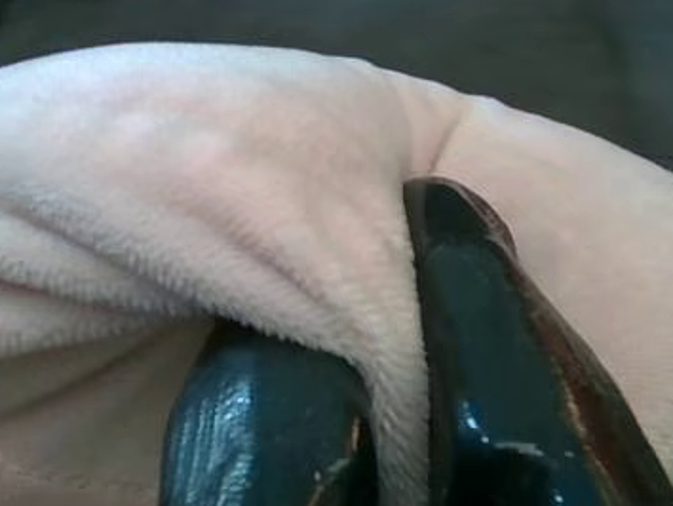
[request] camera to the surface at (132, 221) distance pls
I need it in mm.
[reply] The surface at (132, 221) sits about 63 mm away.
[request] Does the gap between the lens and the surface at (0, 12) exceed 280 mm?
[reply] Yep
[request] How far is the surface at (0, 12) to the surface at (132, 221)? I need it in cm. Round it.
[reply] That's roughly 64 cm.
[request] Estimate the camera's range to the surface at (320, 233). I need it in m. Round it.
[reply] The surface at (320, 233) sits about 0.06 m away.
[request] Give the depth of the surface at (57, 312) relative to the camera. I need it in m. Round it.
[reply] Around 0.07 m.
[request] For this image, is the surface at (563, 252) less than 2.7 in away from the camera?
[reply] Nope
